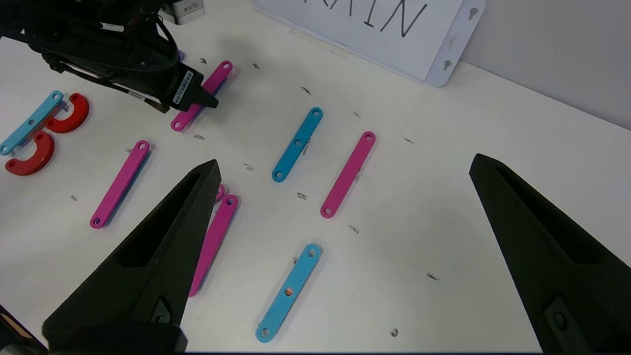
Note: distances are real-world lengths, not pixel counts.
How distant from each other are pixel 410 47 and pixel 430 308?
0.329 metres

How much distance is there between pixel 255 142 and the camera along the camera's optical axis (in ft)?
1.469

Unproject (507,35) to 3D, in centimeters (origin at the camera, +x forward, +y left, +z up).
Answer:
(39.6, -23.6, 17.4)

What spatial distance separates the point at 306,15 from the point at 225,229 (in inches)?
13.17

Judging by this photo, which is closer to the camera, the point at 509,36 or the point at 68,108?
the point at 509,36

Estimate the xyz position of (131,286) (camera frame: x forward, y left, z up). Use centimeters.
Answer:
(8.0, 4.5, -2.7)

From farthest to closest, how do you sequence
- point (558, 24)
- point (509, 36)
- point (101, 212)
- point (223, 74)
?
point (223, 74) → point (101, 212) → point (509, 36) → point (558, 24)

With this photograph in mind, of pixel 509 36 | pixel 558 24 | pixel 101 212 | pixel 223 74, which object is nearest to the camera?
pixel 558 24

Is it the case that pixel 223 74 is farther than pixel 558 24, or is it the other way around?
pixel 223 74

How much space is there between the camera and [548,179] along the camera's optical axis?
0.396 m

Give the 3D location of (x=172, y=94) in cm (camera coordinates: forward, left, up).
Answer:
(37.9, 16.5, 9.6)

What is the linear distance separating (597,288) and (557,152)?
0.414 m

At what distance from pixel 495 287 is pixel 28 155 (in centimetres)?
64.5

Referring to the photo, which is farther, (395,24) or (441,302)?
(395,24)

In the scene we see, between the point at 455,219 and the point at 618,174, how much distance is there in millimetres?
209

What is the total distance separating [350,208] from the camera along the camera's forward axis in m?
0.405

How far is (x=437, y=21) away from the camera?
405 mm

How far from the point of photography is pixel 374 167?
0.421m

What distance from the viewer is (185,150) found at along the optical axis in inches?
17.82

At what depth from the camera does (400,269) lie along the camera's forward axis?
37.5 cm

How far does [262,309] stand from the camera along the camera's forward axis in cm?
37.3

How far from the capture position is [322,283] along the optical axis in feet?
1.236

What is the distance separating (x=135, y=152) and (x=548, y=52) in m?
0.541
